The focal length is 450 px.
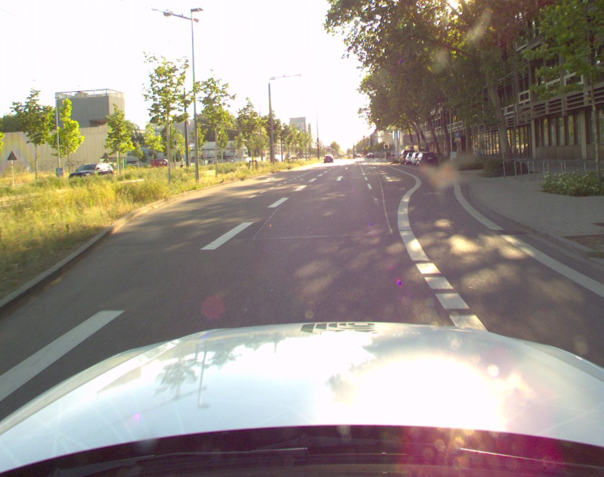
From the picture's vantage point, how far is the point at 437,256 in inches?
266

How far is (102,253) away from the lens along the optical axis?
317 inches

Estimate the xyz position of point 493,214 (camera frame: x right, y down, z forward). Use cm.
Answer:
(478, -59, 1098)

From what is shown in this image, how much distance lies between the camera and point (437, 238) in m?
8.13

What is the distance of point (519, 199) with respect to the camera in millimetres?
12592

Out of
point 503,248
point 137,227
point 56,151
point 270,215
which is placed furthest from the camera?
point 56,151

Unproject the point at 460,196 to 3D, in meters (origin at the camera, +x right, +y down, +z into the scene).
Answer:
(5.43, -1.38, 15.02)

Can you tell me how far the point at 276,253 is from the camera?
7.45m

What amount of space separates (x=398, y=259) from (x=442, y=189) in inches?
493

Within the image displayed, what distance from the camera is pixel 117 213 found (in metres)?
12.3

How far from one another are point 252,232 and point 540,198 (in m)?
8.45

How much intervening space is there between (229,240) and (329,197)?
8.25 meters

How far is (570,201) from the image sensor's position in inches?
442

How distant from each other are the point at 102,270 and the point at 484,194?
12.4 m

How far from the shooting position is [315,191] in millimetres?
18959

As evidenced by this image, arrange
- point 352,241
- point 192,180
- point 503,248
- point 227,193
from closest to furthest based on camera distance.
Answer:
1. point 503,248
2. point 352,241
3. point 227,193
4. point 192,180

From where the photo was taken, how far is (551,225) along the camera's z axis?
329 inches

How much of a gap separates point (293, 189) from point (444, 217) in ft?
35.9

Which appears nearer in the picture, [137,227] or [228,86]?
[137,227]

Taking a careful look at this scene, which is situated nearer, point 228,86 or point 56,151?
point 228,86

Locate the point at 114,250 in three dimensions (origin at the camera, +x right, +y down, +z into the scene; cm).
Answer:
(-318, 16, 820)

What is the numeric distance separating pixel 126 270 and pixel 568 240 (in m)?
6.72
